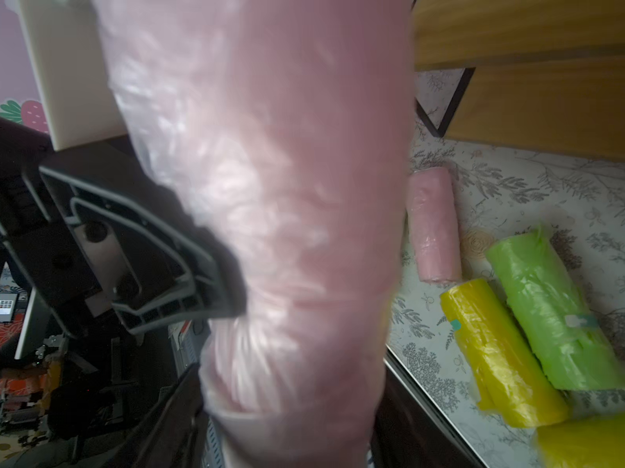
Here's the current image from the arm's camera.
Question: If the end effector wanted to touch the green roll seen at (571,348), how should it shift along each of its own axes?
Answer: 25.3cm right, then 10.3cm down, then 10.3cm forward

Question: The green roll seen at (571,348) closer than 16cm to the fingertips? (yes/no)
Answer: No

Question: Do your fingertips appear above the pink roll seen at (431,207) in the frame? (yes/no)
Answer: No

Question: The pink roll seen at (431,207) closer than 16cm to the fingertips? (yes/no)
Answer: No

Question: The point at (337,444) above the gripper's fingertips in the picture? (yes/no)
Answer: No

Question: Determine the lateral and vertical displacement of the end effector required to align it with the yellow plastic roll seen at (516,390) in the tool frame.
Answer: 22.3cm right, then 15.5cm down

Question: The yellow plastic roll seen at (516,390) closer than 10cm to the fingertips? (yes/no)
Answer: No

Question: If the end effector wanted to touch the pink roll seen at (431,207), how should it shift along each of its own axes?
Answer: 19.0cm right, then 4.1cm down, then 25.8cm forward

